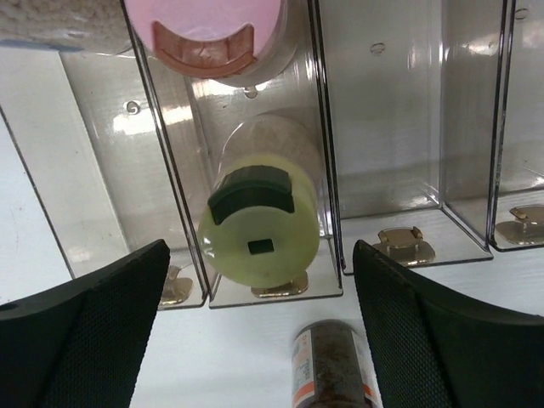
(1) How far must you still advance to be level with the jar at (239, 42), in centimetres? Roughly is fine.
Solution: 2
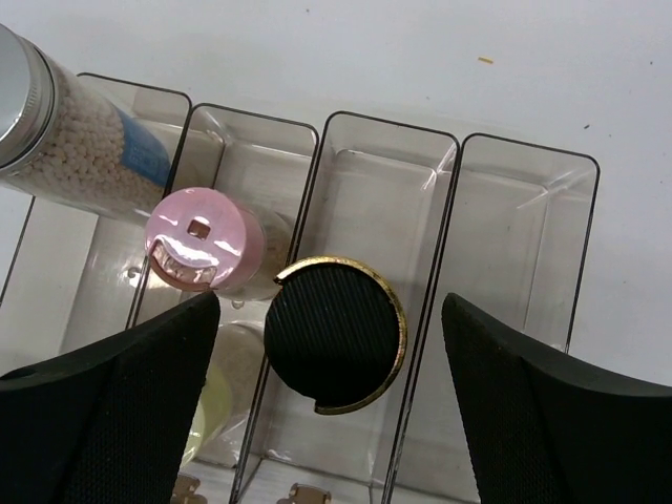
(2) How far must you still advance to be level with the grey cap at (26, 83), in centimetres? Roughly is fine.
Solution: 6
